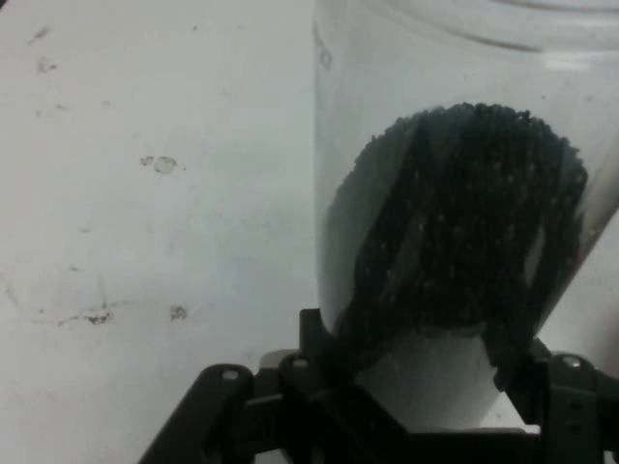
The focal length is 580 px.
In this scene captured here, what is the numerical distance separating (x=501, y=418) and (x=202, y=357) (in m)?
0.125

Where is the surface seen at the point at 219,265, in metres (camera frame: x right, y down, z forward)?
(-0.044, 0.016, 0.281)

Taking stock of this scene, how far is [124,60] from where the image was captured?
15.00 inches

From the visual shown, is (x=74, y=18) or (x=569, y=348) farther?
(x=74, y=18)

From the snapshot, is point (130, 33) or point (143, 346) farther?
point (130, 33)

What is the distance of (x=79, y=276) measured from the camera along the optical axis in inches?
10.98

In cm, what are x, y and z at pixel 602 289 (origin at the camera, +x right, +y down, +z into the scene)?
(13.2, 2.6, 26.8)

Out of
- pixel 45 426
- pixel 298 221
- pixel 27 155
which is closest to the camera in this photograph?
pixel 45 426

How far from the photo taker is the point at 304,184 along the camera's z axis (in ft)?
1.025

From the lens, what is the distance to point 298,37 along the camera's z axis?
0.393m

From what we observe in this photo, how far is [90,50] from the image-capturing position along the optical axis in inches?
15.29

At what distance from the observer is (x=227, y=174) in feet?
1.042

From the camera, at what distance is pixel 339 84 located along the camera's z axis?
35.4 cm

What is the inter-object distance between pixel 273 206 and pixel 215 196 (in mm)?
32

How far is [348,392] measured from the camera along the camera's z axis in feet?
0.382

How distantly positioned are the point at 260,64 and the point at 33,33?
16.1 centimetres

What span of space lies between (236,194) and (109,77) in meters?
0.132

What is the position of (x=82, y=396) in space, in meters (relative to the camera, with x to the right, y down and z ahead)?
(-0.093, 0.068, 0.242)

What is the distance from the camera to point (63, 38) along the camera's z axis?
15.65 inches

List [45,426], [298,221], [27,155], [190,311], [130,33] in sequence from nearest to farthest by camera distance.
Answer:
[45,426]
[190,311]
[298,221]
[27,155]
[130,33]

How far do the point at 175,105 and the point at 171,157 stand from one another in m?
0.043

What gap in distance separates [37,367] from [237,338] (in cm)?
8.5
